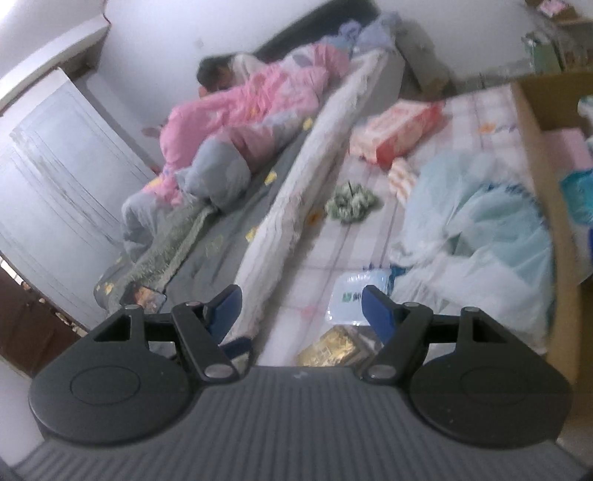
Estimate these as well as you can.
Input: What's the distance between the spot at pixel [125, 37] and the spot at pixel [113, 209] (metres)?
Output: 2.23 meters
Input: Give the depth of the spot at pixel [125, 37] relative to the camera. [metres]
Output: 2.33 meters
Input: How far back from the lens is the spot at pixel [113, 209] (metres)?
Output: 2.54 meters
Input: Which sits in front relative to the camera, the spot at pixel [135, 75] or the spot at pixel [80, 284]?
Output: The spot at pixel [80, 284]
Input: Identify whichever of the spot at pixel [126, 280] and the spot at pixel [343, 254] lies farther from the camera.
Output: The spot at pixel [126, 280]
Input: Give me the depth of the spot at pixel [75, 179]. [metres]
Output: 2.17 meters
